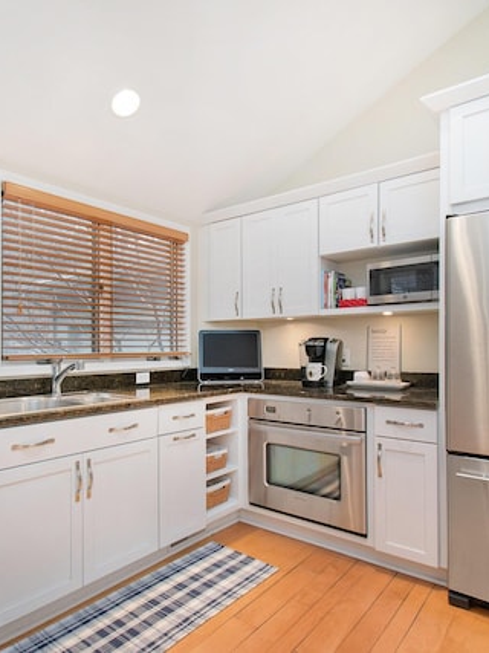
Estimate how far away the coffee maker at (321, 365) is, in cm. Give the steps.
Endpoints: (321, 337), (321, 387)
Actual size ≈ 34.2 cm
Size in the image = 387 - 337 = 50 px
Focal length ≈ 440 px
Depth = focal length * actual size / size in the image = 440 * 34.2 / 50 = 301.0 cm
